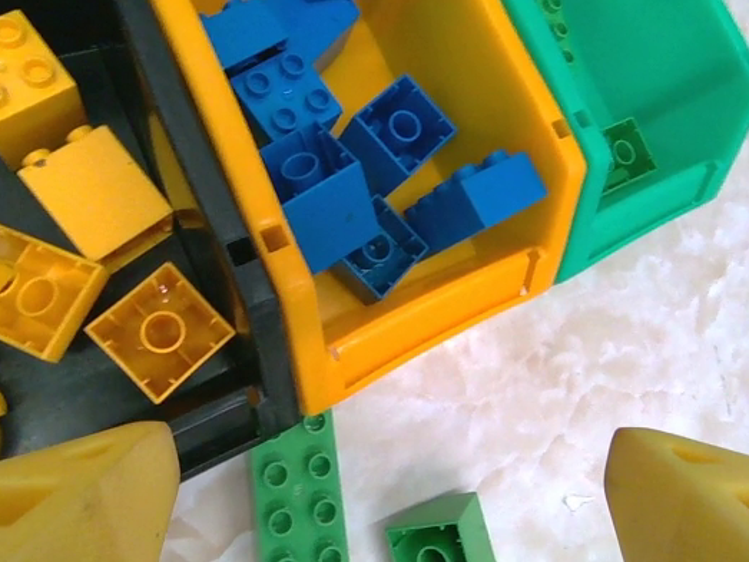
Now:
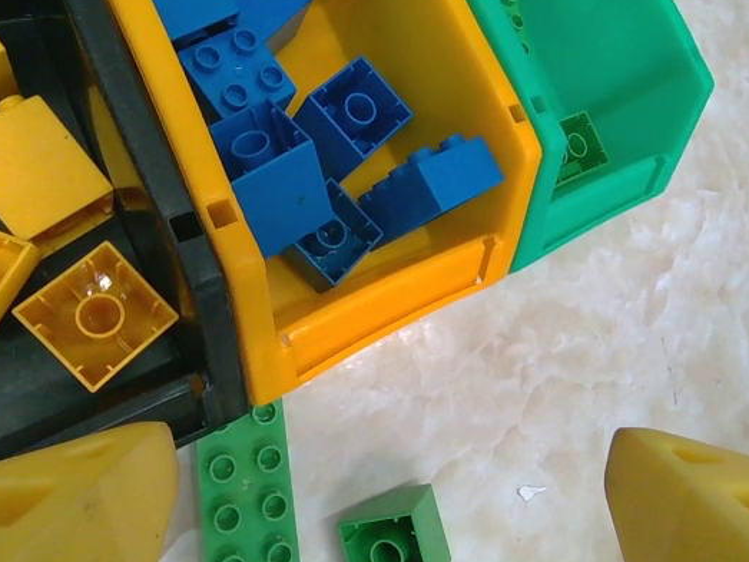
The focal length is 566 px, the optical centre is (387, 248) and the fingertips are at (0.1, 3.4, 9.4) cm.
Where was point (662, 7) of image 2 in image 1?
[712, 11]
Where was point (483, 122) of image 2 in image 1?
[526, 138]
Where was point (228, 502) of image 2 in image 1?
[281, 507]
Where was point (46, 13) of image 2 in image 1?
[110, 44]
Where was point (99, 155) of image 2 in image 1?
[159, 178]
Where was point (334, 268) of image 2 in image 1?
[380, 282]
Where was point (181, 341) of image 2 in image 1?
[236, 355]
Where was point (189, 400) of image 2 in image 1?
[245, 411]
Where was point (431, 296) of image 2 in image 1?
[476, 308]
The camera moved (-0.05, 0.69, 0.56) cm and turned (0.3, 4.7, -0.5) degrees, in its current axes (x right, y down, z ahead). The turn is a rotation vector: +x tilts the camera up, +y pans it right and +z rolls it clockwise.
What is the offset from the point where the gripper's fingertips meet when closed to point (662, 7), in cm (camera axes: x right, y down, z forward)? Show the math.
Same point in image 1: (712, 11)
Lens distortion: small
Corrected for the turn = (712, 11) rotated by (-0.3, -4.7, 0.5) degrees = (654, 27)
Shift in y = 27 - 7 = 20 px
Pixels from centre = 27 - 248 = -221 px
Depth = (focal length · move down - pixels from centre · move ahead) / shift = (566 · 0.69 - (-221) · 0.56) / 20 = (390.54 - (-123.76)) / 20 = 514.3 / 20 = 25.7 cm
Right of the camera ≈ 12.7 cm
Down from the camera ≈ -11.1 cm
Offset = (right, down, depth) - fingertips = (12.7, -11.1, 25.7) - (0.1, 3.4, 9.4) = (12.6, -14.5, 16.3) cm
Between the fingers? no
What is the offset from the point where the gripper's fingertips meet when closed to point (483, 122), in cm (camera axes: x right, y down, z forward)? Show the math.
Same point in image 1: (526, 138)
Lens distortion: small
Corrected for the turn = (526, 138) rotated by (-0.3, -4.7, 0.5) degrees = (478, 144)
Shift in y = 144 - 122 = 22 px
Pixels from centre = 144 - 248 = -104 px
Depth = (focal length · move down - pixels from centre · move ahead) / shift = (566 · 0.69 - (-104) · 0.56) / 22 = (390.54 - (-58.24)) / 22 = 448.78 / 22 = 20.4 cm
Right of the camera = (x - centre x) · depth / focal length = (483 - 387) · 20.4 / 566 = 3.5 cm
Down from the camera = (y - centre y) · depth / focal length = (122 - 248) · 20.4 / 566 = -4.5 cm
Offset = (right, down, depth) - fingertips = (3.5, -4.5, 20.4) - (0.1, 3.4, 9.4) = (3.4, -7.9, 11.0) cm
Between the fingers? no
